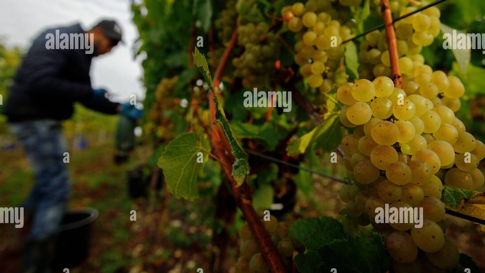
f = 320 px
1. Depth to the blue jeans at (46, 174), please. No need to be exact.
183 cm
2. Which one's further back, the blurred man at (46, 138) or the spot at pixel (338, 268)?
the blurred man at (46, 138)
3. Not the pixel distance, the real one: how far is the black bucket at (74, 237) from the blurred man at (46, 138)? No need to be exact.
67 cm
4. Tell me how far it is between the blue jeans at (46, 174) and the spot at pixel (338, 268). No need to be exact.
192 cm
